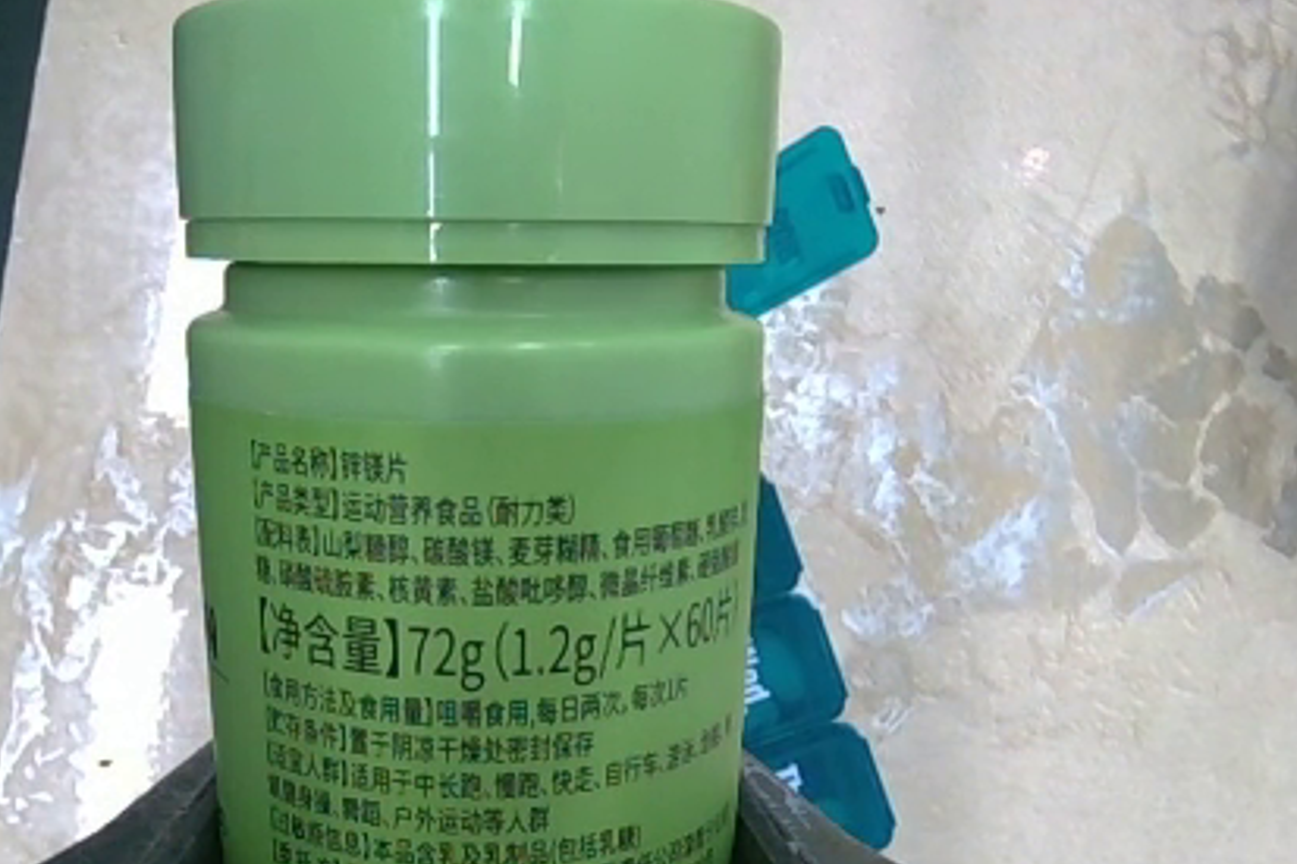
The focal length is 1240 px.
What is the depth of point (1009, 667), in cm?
28.8
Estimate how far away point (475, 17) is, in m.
0.080
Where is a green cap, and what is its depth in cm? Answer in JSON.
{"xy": [422, 124], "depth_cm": 8.2}
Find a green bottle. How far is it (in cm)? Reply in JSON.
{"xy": [478, 196], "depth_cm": 8.3}
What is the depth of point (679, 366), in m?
0.090
